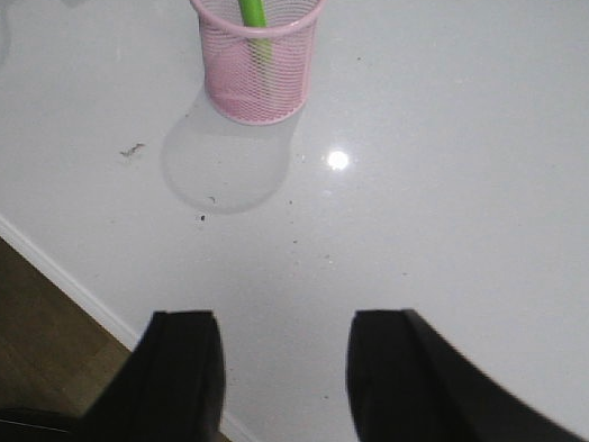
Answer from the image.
[INFO] range to pixel (438, 261): 14.7 in
[INFO] camera proximity pixel (289, 29) vs pixel (558, 440): pixel (558, 440)
[INFO] pixel (223, 333) or pixel (10, 32) farther away: pixel (10, 32)
